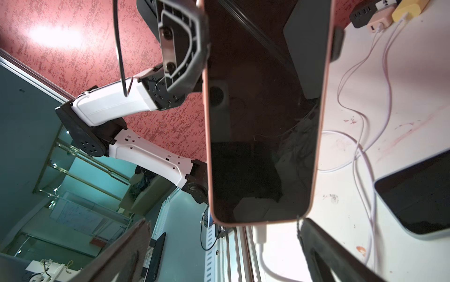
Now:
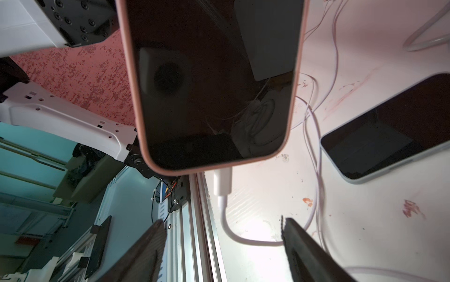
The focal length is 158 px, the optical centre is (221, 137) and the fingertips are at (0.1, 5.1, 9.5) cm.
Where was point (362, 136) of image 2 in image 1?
[425, 185]
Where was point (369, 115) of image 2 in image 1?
[435, 160]
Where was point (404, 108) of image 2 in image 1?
out of view
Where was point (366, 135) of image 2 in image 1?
[431, 184]
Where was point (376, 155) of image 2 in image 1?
[446, 208]
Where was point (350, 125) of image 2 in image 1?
[408, 170]
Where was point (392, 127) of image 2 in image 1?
out of view
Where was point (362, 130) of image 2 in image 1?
[425, 177]
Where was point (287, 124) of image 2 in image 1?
[311, 188]
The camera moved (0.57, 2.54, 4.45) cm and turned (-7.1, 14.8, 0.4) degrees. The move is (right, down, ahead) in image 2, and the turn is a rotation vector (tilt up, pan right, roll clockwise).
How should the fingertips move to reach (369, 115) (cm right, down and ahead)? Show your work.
Same point in image 1: (435, 160)
Lens distortion: small
Without the rotation = (435, 160) rotated by (7.1, -14.8, -0.4) degrees = (347, 136)
Shift in x = 347 - 369 = -22 px
Pixels from centre = 347 - 221 = 126 px
Depth = (focal length × move right - pixels from centre × move ahead) / shift = (158 × 0.57 - 126 × 4.45) / (-22) = (90.06 - 560.7) / (-22) = -470.64 / (-22) = 21.4 cm
Right of the camera ≈ 20.1 cm
Down from the camera ≈ -2.8 cm
Offset = (right, down, depth) - fingertips = (20.1, -2.8, 21.4) - (0.1, 5.1, 9.5) = (20.0, -7.9, 11.9) cm
Is that point where the fingertips would close? no
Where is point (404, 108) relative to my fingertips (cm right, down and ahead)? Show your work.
Same point in image 1: out of view, so can't triangulate
Depth by eye ≈ 18.8 cm
Right of the camera ≈ 21.8 cm
Down from the camera ≈ -3.2 cm
Offset = (right, down, depth) - fingertips = (21.8, -3.2, 18.8) - (0.1, 5.1, 9.5) = (21.7, -8.3, 9.3) cm
Is that point where the fingertips would close? no
